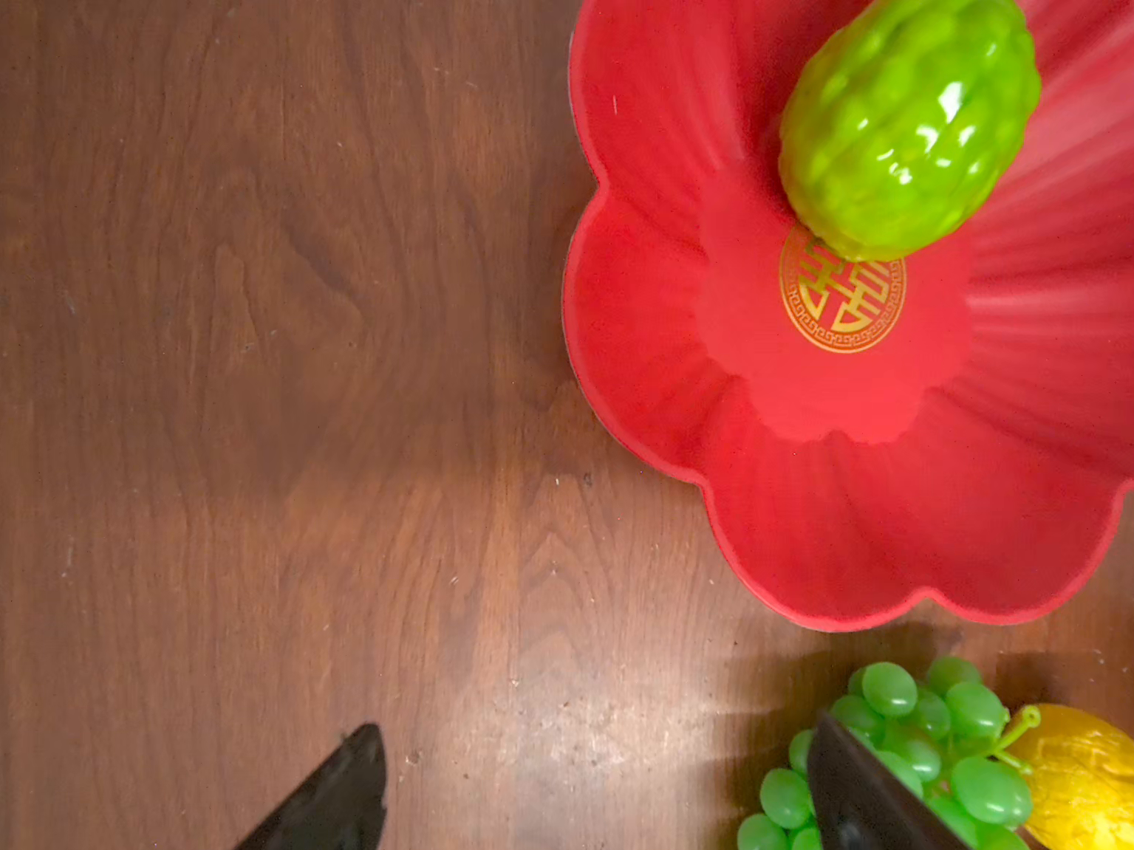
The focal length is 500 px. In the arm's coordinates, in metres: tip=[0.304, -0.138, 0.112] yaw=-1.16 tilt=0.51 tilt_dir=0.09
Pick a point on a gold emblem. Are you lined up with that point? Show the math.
Gold emblem: pixel (843, 296)
Where the gripper would land: (551, 599)
Gap right in the picture ~ 0.122 m
Gap up in the picture ~ 0.113 m
Picture right, in the arm's axes = (cos(yaw), sin(yaw)) = (cos(-1.16), sin(-1.16)) = (0.399, -0.917)
Picture up, in the arm's axes = (-sin(yaw), cos(yaw)) = (0.917, 0.399)
Move = gap right * picture right + gap up * picture up = 0.122 * (0.399, -0.917) + 0.113 * (0.917, 0.399) = (0.152, -0.067) m
New position = tip + move = (0.304, -0.138) + (0.152, -0.067) = (0.456, -0.205) m
Length of the move = sqrt(0.152**2 + (-0.067)**2) = 0.166 m
Lined up (within 0.02 m)? 0.166 >= 0.02, so no
